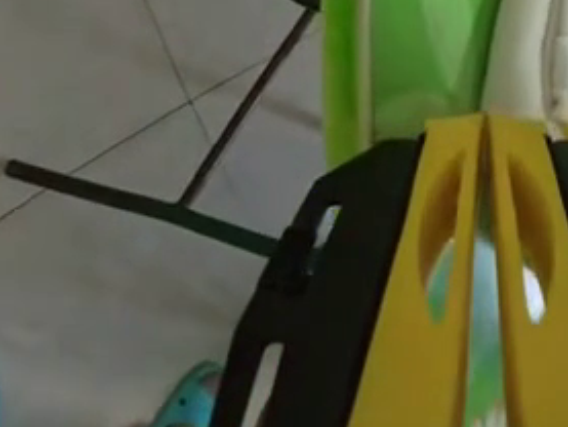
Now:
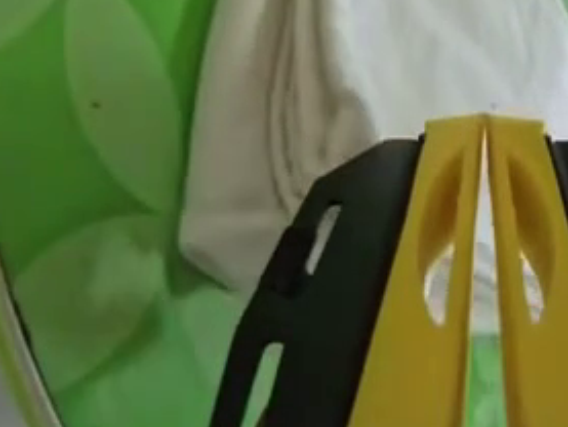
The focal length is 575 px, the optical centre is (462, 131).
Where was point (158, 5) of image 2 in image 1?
out of view
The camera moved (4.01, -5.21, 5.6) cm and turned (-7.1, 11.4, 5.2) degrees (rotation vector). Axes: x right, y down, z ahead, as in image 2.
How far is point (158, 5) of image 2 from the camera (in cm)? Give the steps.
Same point in image 1: out of view, so can't triangulate
Depth ~ 14.7 cm
